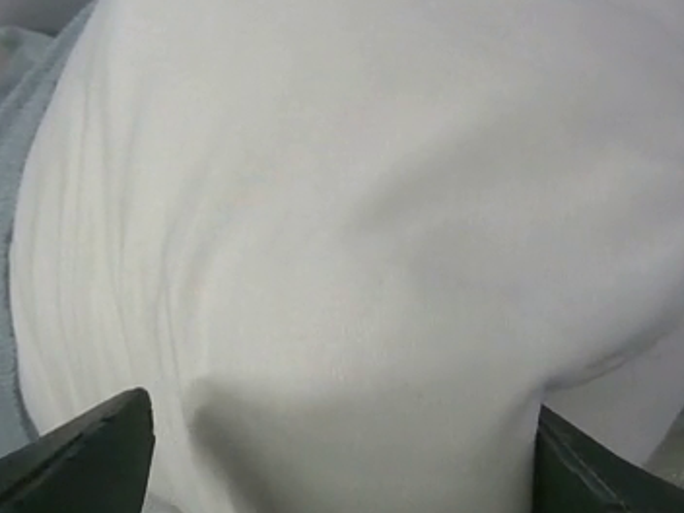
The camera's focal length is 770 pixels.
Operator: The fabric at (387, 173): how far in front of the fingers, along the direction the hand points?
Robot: Along where the gripper points, the separation between its tips and the fabric at (387, 173) is 3.2 cm.
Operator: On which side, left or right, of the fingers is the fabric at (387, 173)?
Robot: To center on the fabric at (387, 173), the arm must translate right.
